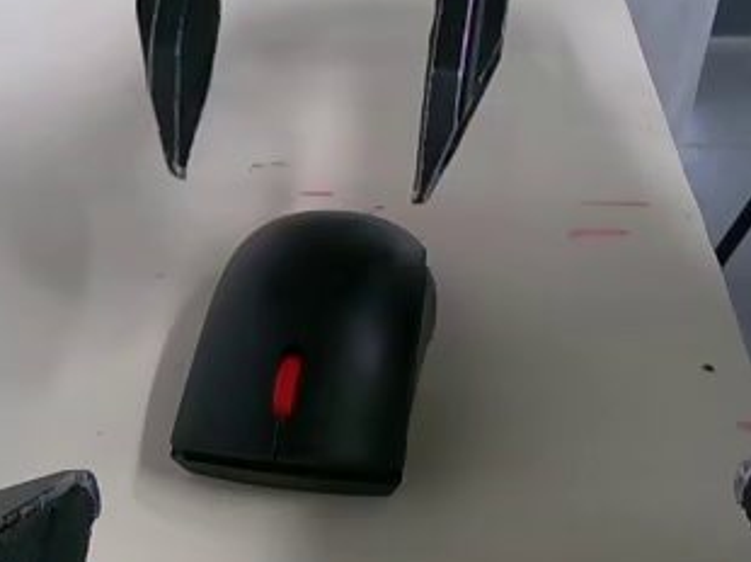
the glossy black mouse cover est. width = 58 millimeters
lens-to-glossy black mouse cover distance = 234 millimeters
